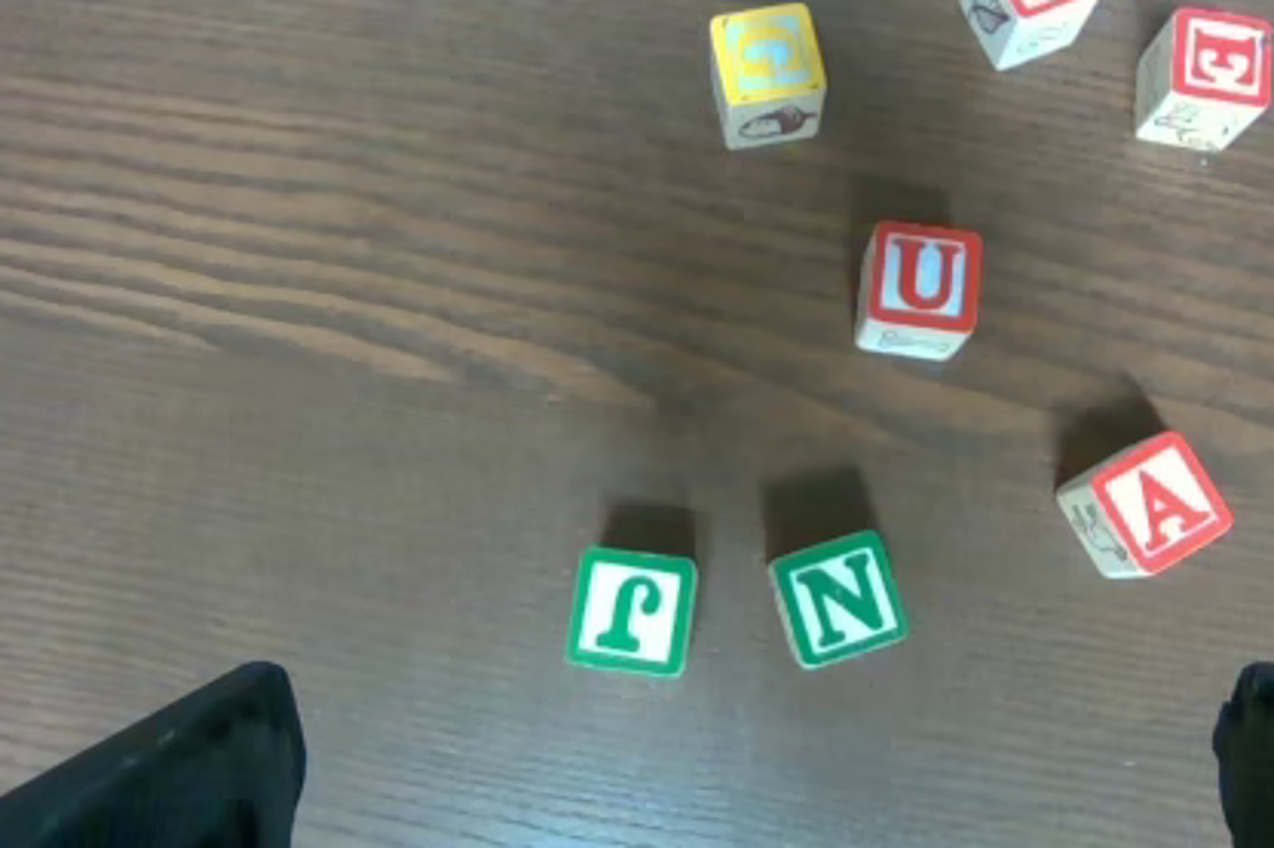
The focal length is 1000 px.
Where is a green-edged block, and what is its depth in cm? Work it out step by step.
Position in the image: (843, 613)
Edge pixels: (782, 618), (896, 582)
Apparent span = sqrt((896 - 782)^2 + (618 - 582)^2) = 120 px
Actual span ≈ 3.1 cm
Distance from the camera = focal length * actual span / apparent span = 1000 * 3.1 / 120 = 25.8 cm
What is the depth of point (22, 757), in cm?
27.2
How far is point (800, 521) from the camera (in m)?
0.29
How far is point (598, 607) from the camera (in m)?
0.26
